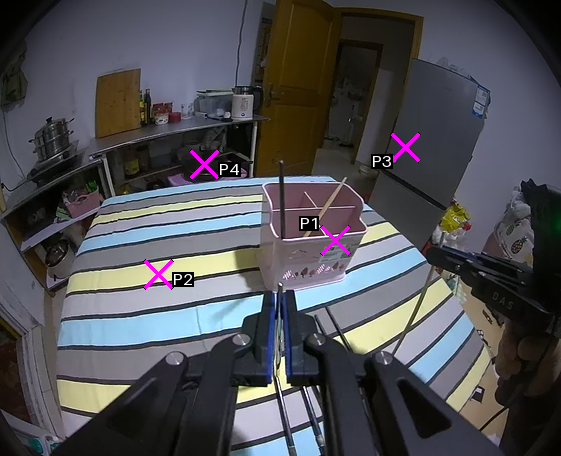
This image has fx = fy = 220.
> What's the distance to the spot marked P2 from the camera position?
It's about 319 millimetres away.
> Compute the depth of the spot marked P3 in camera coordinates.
The depth is 1001 millimetres.
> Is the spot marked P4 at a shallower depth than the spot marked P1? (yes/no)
no
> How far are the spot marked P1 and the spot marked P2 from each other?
Roughly 285 millimetres in a straight line.
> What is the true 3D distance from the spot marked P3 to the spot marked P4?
They're about 1299 millimetres apart.
